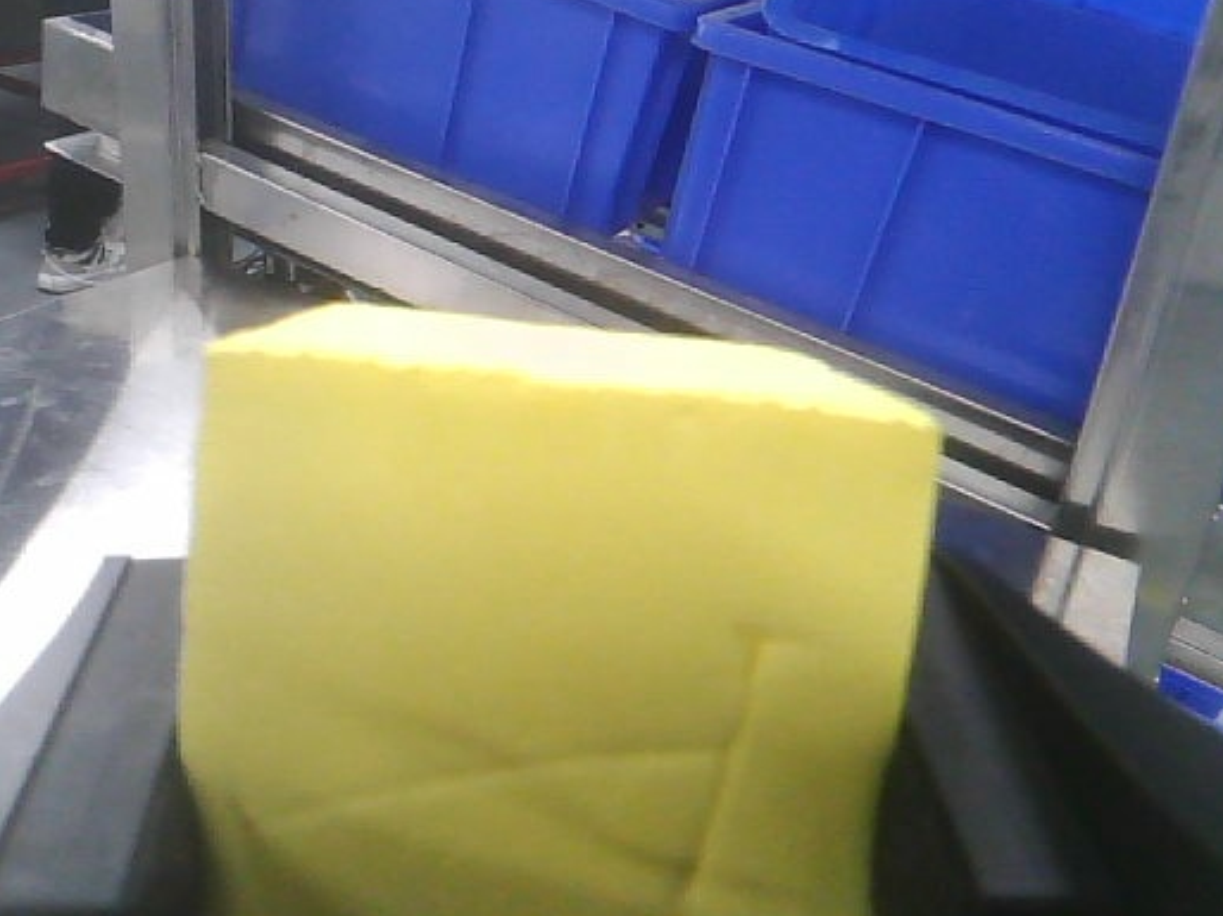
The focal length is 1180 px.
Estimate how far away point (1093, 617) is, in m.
0.537
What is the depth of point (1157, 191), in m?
0.544
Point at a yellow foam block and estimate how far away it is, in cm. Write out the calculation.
Location: (555, 600)
Endpoints: (188, 601), (906, 672)
Span in pixels = sqrt((906 - 188)**2 + (672 - 601)**2) = 722 px
Physical span ~ 5.2 cm
Distance from the camera = focal length * physical span / span in pixels = 1180 * 5.2 / 722 = 8.5 cm
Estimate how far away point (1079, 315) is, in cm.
63.1
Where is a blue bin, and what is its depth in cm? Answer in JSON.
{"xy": [453, 5], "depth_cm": 76.3}
